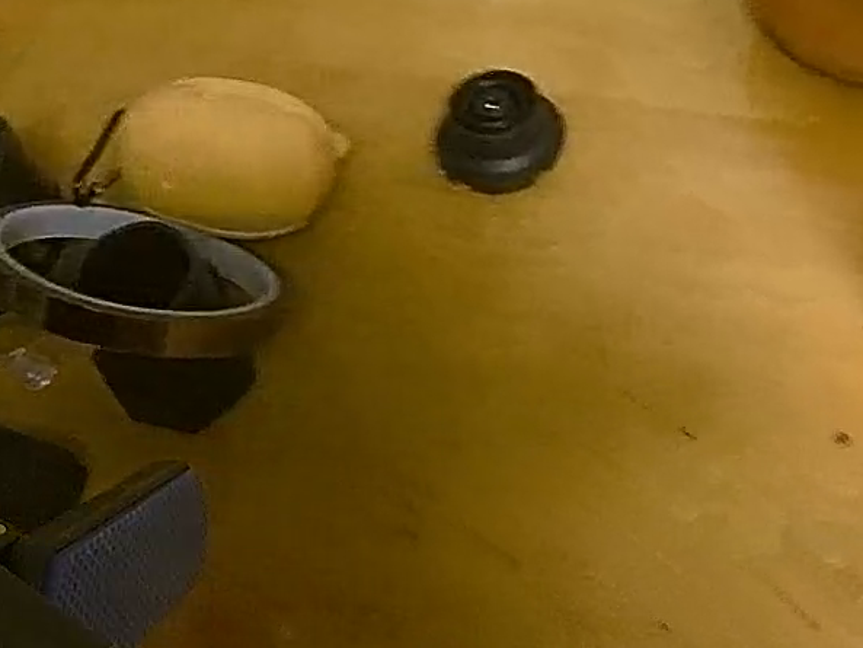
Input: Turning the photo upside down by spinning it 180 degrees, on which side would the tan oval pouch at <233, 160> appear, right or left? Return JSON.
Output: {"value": "right"}
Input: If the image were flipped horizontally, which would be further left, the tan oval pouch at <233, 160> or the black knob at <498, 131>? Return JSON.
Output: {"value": "the black knob"}
